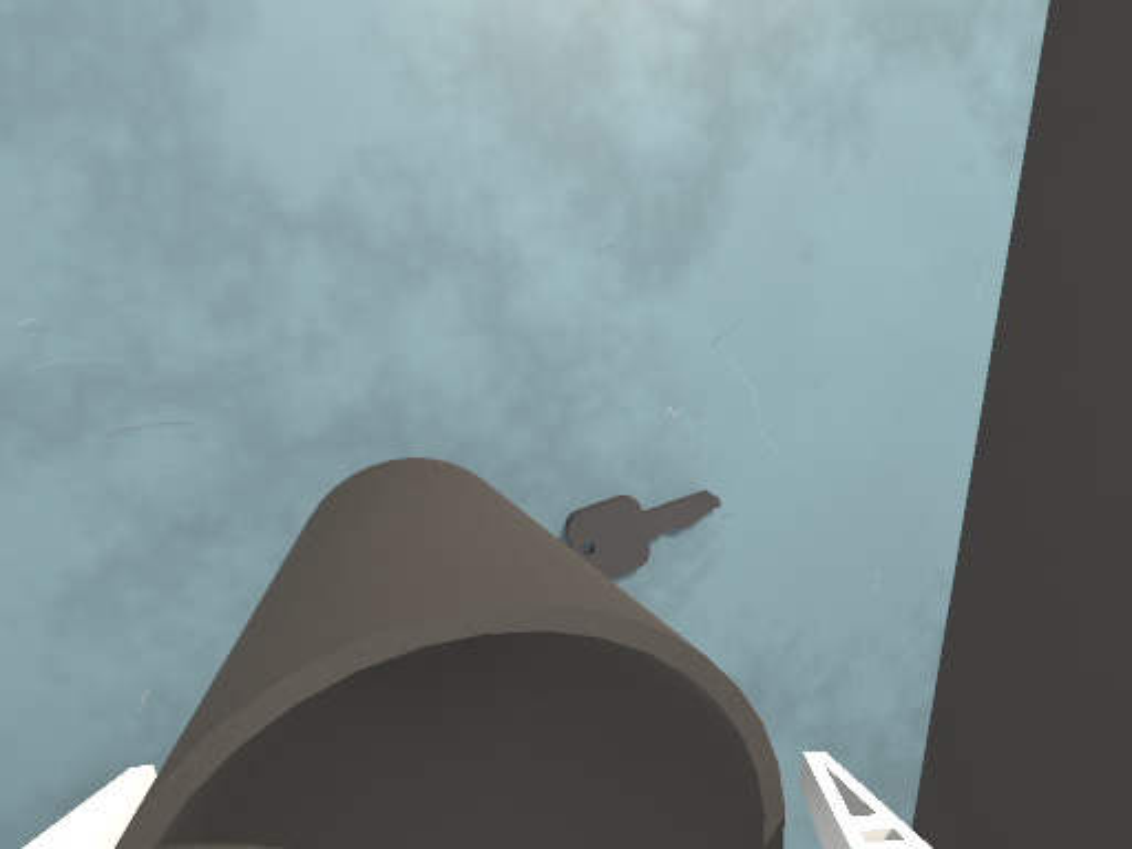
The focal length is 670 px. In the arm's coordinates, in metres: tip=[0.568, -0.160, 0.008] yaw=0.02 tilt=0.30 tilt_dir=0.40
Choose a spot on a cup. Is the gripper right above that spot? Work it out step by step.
Cup: pixel (458, 706)
Going straight down, the gripper lands at: (423, 541)
Error right in the image ≈ 0.004 m
Error up in the image ≈ -0.033 m
Image right, in the arm's axes = (cos(yaw), sin(yaw)) = (cos(0.02), sin(0.02)) = (1.000, 0.020)
Image up, in the arm's axes = (-sin(yaw), cos(yaw)) = (-0.020, 1.000)
Move = error right × image right + error up × image up = 0.004 × (1.000, 0.020) + (-0.033) × (-0.020, 1.000) = (0.005, -0.033) m
New position = tip + move = (0.568, -0.160) + (0.005, -0.033) = (0.573, -0.193) m
Distance to move = √(0.005² + (-0.033)²) = 0.033 m
Lined up (within 0.02 m)? 0.033 ≥ 0.02, so no
